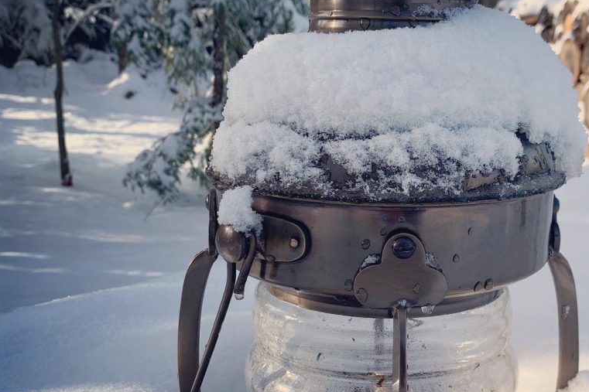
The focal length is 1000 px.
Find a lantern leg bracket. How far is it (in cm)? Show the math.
Position in the image: (563, 307)
Endpoints: (554, 196), (566, 385)
Size in the image = sqrt((566 - 554)^2 + (385 - 196)^2) = 189 px
Actual size: about 11.3 cm
Distance from the camera = focal length * actual size / size in the image = 1000 * 11.3 / 189 = 59.8 cm
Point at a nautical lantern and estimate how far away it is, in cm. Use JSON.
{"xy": [382, 200], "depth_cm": 48.7}
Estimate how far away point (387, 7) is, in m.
0.524
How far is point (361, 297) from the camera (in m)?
0.500
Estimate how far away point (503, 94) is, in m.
0.511
